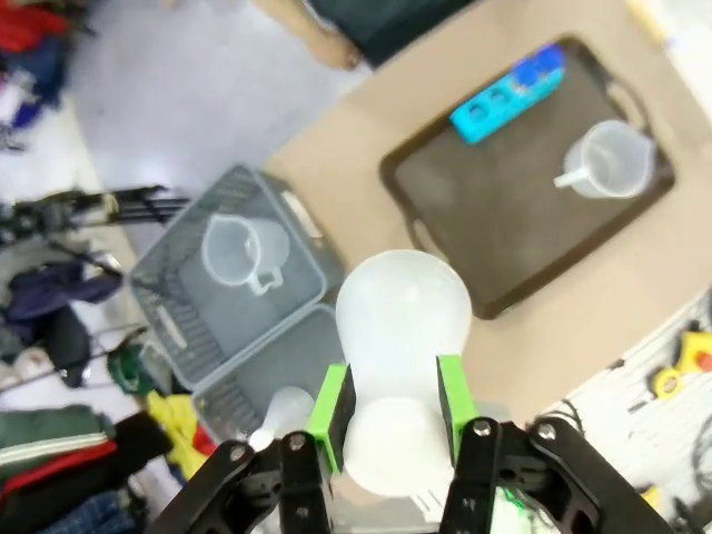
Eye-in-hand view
the spot at (393, 436) depth estimate (inches): 4.7
Euclidean the spot at (393, 436)–the spot at (45, 234) (inches): 48.0
distance camera to the spot at (160, 280) (inches): 26.4
camera range to the spot at (101, 200) (inches): 42.9
foreground pick, the spot at (45, 234) vs the spot at (636, 221): spot at (636, 221)
depth of the spot at (442, 319) (inches): 7.7
